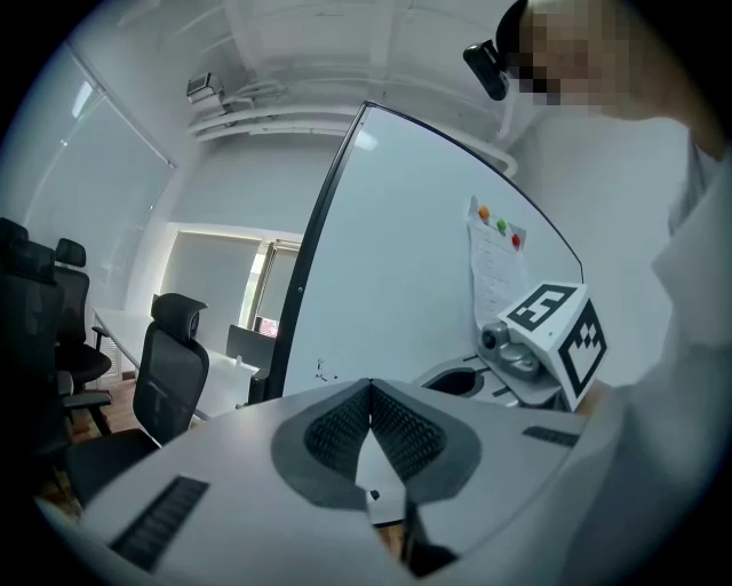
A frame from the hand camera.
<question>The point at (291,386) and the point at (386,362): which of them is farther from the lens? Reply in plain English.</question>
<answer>Of the point at (291,386) and the point at (386,362), the camera is farther from the point at (386,362).</answer>
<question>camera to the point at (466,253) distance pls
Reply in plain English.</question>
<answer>By my estimate, the point at (466,253) is 0.275 m from the camera.</answer>
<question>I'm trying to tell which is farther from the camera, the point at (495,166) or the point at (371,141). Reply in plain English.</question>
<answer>Of the two, the point at (495,166) and the point at (371,141), the farther is the point at (495,166).</answer>
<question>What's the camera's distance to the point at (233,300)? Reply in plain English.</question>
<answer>The point at (233,300) is at a depth of 1.255 m.</answer>
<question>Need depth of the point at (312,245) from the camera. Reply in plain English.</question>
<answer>In camera coordinates, the point at (312,245) has a depth of 0.211 m.</answer>
